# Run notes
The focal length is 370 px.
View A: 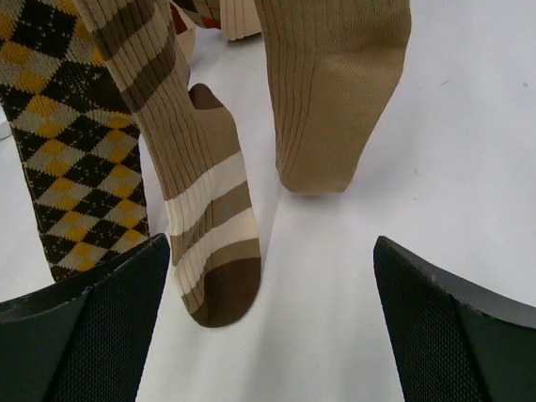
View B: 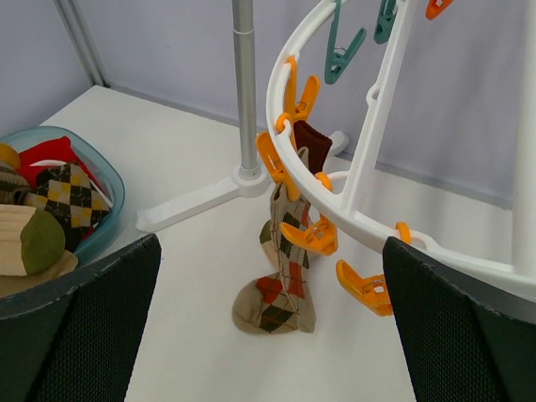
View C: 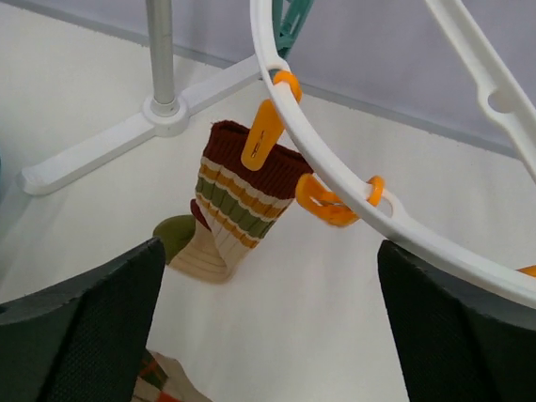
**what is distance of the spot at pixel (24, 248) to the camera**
39.2 cm

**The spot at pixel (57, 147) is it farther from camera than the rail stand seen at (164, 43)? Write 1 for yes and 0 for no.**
1

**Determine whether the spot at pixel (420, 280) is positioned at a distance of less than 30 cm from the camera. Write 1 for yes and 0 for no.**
1

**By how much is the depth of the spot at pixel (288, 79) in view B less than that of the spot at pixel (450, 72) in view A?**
9.8 cm

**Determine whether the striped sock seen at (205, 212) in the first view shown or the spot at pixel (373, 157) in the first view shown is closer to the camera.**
the striped sock seen at (205, 212) in the first view shown

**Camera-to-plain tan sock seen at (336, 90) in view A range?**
19.4 cm

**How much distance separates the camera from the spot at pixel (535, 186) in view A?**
26.7 cm

